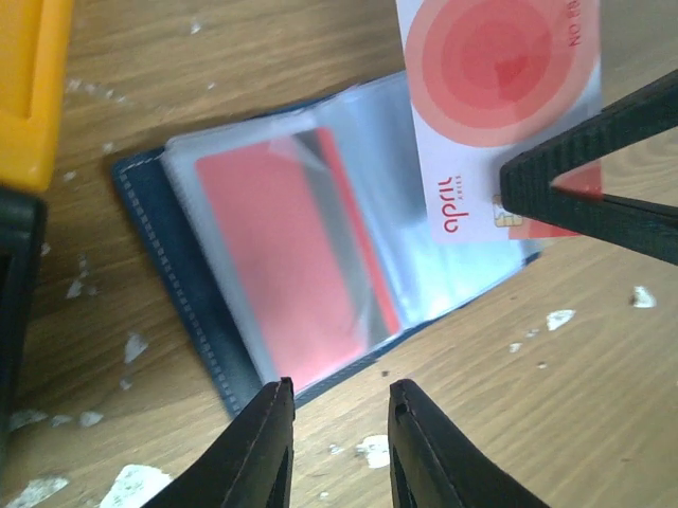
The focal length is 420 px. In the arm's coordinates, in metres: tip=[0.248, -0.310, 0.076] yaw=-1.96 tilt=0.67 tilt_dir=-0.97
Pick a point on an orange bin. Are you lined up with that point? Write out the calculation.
Orange bin: at (34, 25)
Spot straight below the gripper: (280, 371)
Error right in the picture ~ -0.069 m
Error up in the picture ~ 0.093 m
Picture right, in the arm's axes = (cos(yaw), sin(yaw)) = (cos(-1.96), sin(-1.96)) = (-0.379, -0.925)
Picture up, in the arm's axes = (-sin(yaw), cos(yaw)) = (0.925, -0.379)
Move = error right * picture right + error up * picture up = -0.069 * (-0.379, -0.925) + 0.093 * (0.925, -0.379) = (0.112, 0.029) m
Goal = tip + move = (0.248, -0.310) + (0.112, 0.029) = (0.360, -0.281) m
Length of the move = sqrt(0.112**2 + 0.029**2) = 0.116 m
Lined up (within 0.02 m)? 0.116 >= 0.02, so no
